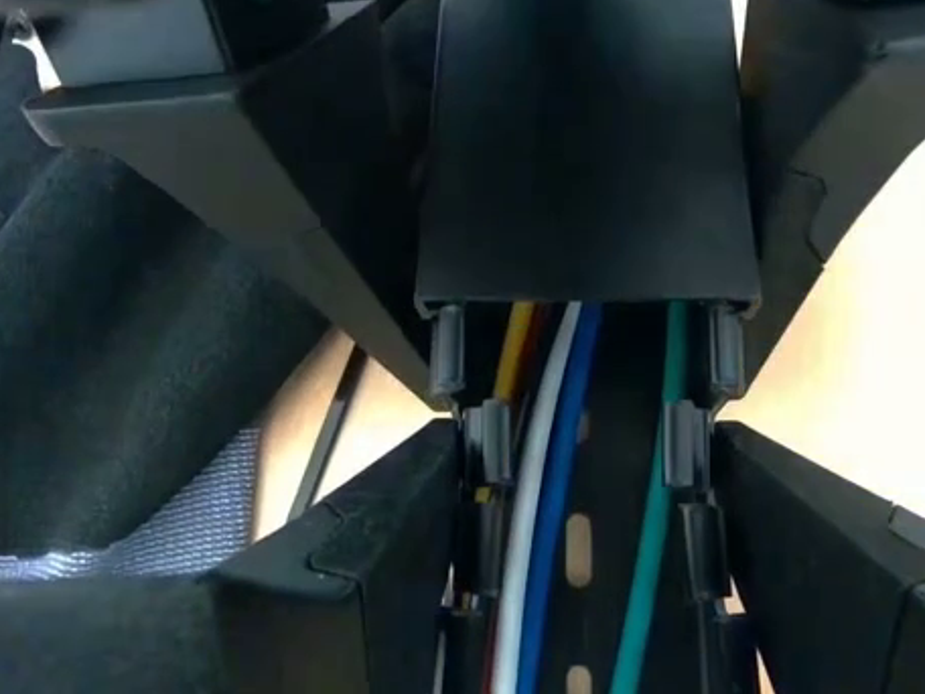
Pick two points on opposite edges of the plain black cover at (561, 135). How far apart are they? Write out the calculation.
Physical size ≈ 4.8 cm
Edge pixels: (431, 135), (741, 135)
Apparent size = 741 - 431 = 310 px
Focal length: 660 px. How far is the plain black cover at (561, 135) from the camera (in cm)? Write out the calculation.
Depth = focal length × physical size / apparent size = 660 × 4.8 / 310 = 10.2 cm
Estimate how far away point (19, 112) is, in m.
0.169
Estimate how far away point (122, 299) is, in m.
0.143
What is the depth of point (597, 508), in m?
0.123
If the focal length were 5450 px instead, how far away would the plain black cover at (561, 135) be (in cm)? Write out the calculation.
Depth = focal length × physical size / apparent size = 5450 × 4.8 / 310 = 84.4 cm
